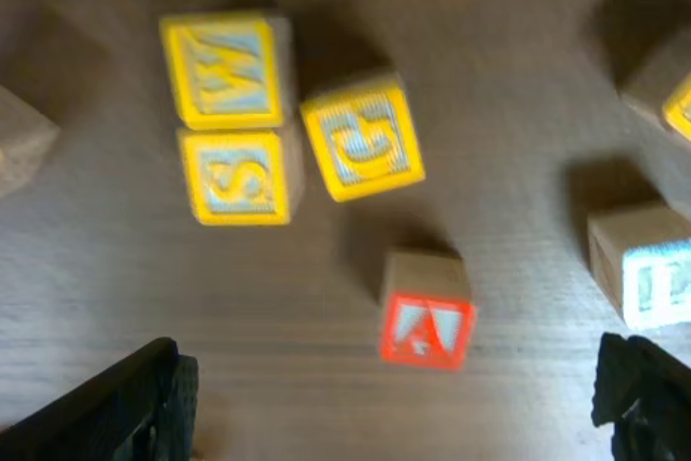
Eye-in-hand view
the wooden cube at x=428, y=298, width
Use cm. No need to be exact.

Roughly 3 centimeters.

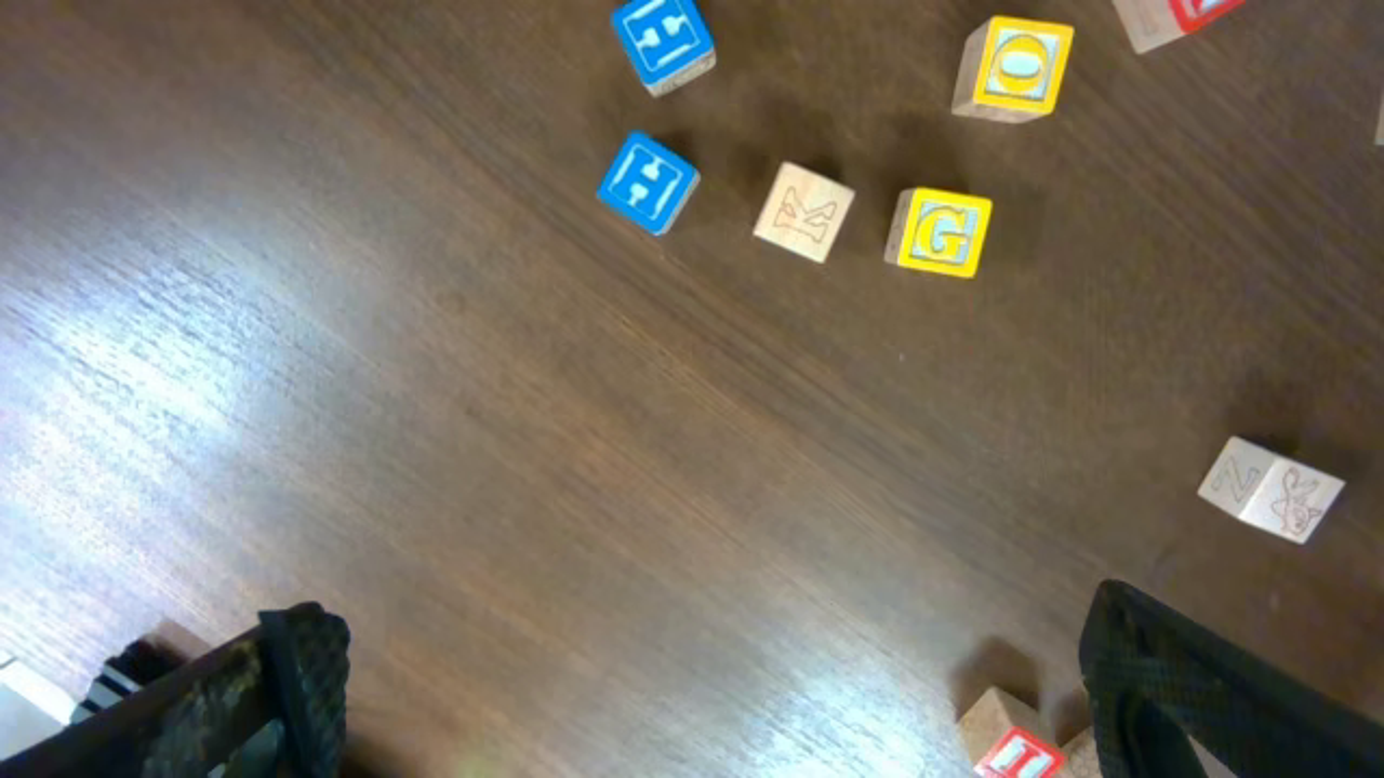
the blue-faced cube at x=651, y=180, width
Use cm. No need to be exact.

Roughly 3 centimeters.

